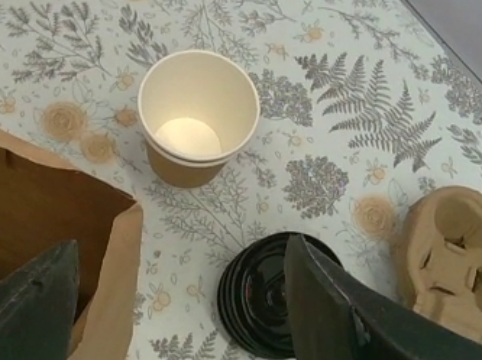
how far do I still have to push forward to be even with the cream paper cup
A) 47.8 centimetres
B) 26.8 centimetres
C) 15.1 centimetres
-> B) 26.8 centimetres
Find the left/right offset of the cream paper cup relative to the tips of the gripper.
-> 0.9 centimetres right.
